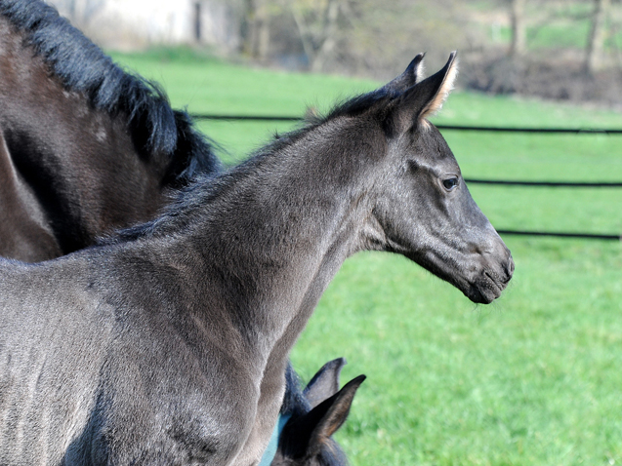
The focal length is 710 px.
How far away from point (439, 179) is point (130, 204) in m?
1.25

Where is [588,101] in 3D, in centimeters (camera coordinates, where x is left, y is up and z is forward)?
(-965, 457, 2457)

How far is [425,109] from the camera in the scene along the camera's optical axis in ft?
7.97

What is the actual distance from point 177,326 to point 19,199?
1037 millimetres

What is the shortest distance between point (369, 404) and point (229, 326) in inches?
83.4

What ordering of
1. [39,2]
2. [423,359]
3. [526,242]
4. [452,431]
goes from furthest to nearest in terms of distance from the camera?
[526,242]
[423,359]
[452,431]
[39,2]

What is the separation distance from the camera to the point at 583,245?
32.1 ft

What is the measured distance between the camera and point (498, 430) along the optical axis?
395cm

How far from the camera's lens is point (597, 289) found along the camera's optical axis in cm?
711

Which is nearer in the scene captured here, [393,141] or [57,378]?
[57,378]

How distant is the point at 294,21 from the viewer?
34.8m

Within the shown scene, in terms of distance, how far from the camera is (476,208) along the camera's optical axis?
264 centimetres

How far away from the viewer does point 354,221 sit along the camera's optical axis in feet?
8.22

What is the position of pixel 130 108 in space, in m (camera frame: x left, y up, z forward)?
(0.75, 0.51, 2.92)

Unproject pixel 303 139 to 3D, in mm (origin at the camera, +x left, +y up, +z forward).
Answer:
(28, 334, 2525)

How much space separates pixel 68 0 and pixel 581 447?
32386 mm

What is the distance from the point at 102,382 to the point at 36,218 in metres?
1.03

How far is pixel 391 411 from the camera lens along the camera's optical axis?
13.5ft

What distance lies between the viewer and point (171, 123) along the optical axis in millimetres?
2913

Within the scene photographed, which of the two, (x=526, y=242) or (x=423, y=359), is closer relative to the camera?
(x=423, y=359)

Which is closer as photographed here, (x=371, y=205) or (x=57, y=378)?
(x=57, y=378)

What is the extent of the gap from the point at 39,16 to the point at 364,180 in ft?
5.09

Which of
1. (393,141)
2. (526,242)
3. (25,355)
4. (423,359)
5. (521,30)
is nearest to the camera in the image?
(25,355)
